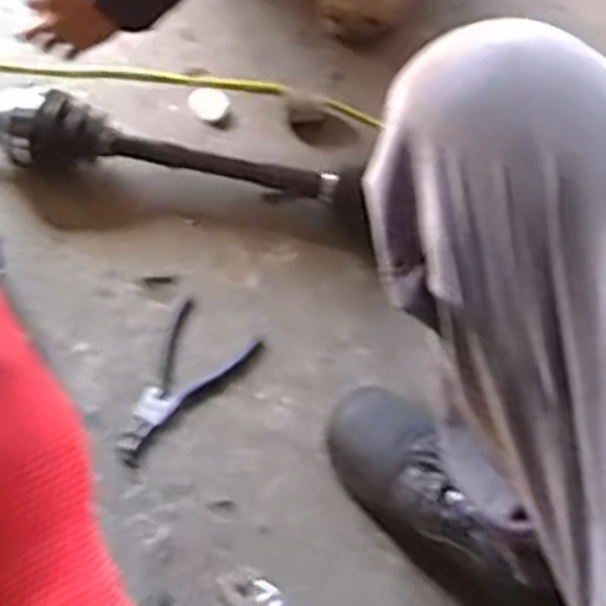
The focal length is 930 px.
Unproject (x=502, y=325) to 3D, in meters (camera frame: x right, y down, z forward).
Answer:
(0.104, 0.010, 0.507)

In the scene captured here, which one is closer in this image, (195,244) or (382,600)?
(382,600)

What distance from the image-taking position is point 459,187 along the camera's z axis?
496 mm

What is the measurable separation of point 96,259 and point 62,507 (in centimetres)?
68.9

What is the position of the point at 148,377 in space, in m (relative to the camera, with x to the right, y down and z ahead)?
(-0.145, 0.068, 0.870)

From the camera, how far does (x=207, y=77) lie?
1.034 meters

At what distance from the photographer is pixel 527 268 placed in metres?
0.488

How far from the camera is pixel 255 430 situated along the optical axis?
853mm

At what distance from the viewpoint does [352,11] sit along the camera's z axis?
1.084 m

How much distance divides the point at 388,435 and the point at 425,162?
358mm

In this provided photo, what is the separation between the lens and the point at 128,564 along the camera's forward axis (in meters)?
0.803

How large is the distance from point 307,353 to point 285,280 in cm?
7.7

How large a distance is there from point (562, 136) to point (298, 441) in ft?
1.491

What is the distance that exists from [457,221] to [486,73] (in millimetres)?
79

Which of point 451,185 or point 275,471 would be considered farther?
point 275,471

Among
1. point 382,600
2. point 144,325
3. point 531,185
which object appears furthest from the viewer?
point 144,325

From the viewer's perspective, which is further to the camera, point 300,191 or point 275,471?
point 300,191

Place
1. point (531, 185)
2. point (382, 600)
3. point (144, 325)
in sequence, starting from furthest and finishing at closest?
point (144, 325) → point (382, 600) → point (531, 185)

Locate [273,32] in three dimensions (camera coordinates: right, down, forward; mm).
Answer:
(-36, -334, 1120)

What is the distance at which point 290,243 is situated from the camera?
3.098ft

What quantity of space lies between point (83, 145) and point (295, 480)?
0.389 m

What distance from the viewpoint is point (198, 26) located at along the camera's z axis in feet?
3.671

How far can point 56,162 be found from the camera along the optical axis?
922 millimetres
